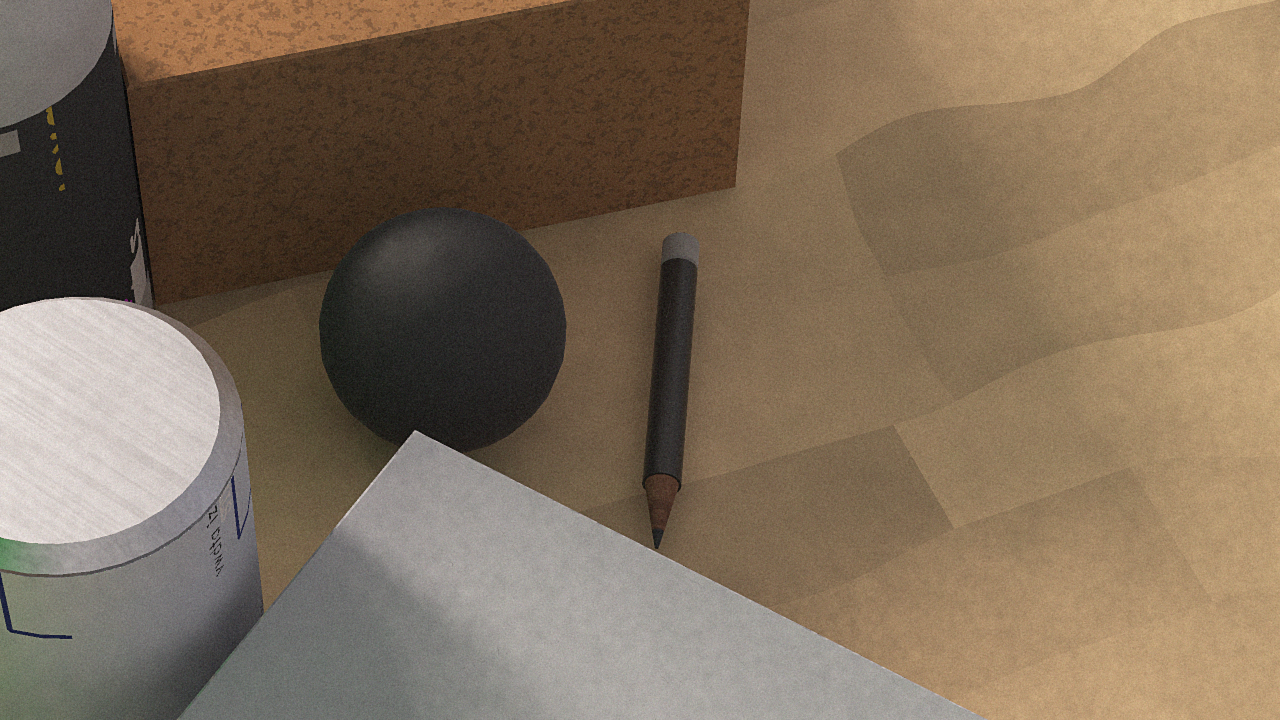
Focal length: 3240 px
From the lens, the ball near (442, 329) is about 71.6 centimetres away.
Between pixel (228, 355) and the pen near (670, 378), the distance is 10.6 centimetres.
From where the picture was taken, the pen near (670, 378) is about 76.3 centimetres away.
